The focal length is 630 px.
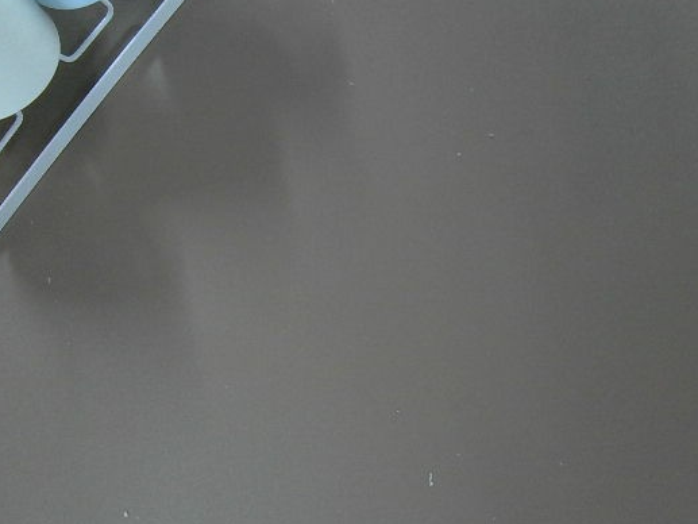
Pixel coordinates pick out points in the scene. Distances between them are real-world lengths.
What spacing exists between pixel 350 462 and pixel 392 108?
0.699 ft

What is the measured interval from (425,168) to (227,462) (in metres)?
0.213

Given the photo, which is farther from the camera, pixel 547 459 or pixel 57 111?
pixel 57 111

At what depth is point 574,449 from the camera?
359 mm

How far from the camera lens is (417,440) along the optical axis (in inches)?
14.42

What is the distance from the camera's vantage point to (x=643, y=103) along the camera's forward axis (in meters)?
0.370

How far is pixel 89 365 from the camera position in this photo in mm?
386

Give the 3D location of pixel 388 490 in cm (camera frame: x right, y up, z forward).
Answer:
(2.3, -13.5, 36.6)

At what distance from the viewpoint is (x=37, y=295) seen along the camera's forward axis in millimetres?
392

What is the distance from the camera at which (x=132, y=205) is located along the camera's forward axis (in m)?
0.391

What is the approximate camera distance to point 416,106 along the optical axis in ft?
1.249

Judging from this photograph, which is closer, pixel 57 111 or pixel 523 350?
pixel 523 350

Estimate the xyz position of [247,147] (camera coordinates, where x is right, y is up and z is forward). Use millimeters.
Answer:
(-62, 70, 388)

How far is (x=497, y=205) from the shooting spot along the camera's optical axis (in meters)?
0.372

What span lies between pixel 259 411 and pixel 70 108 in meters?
0.222

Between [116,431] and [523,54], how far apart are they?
0.334 metres

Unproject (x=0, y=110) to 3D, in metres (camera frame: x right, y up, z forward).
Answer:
(-0.168, 0.073, 0.306)

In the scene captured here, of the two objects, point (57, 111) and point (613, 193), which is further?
point (57, 111)

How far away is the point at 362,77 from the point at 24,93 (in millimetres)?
184

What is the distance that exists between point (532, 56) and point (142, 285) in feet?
0.896

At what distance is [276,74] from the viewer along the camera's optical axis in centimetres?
38.9
